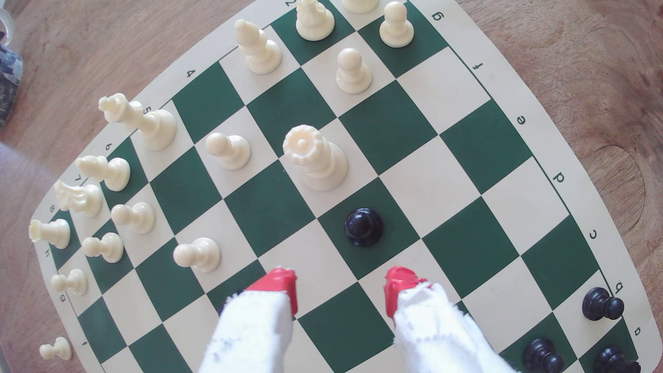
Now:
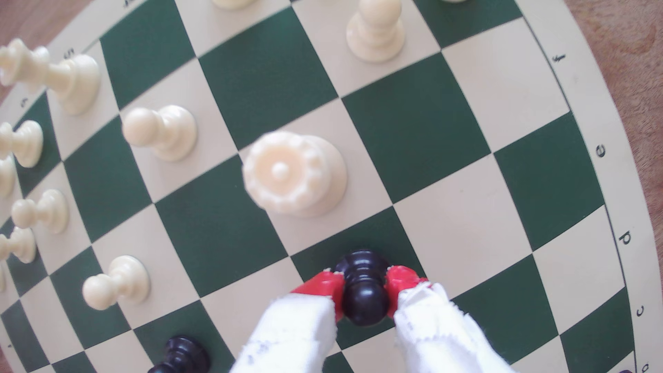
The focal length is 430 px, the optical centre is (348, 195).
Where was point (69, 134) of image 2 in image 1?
[154, 164]
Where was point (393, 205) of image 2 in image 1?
[378, 176]
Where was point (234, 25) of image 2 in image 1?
[266, 82]
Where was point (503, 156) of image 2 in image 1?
[446, 135]
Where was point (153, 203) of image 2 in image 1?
[223, 199]
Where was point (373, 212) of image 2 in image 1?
[366, 183]
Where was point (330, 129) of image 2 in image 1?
[333, 136]
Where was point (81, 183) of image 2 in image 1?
[166, 195]
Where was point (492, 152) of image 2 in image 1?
[438, 134]
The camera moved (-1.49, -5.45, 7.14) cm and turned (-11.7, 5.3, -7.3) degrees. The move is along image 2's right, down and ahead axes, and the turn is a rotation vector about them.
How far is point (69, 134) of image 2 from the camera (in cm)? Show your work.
Same point in image 1: (154, 164)
Lens distortion: too large to triangulate
Estimated depth: about 13.7 cm
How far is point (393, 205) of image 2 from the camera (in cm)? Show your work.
Same point in image 1: (378, 176)
Lens distortion: small
With the camera's turn undone = (378, 176) rotated by (11.7, -5.3, 7.3) degrees = (346, 88)
Shift in y = 88 - 205 = -117 px
Pixels from centre = 88 - 195 = -107 px
Depth = (focal length * move down - pixels from centre * move ahead) / shift = (430 * (-5.45) - (-107) * 7.14) / (-117) = (-2343.5 - (-763.98)) / (-117) = -1579.52 / (-117) = 13.5 cm
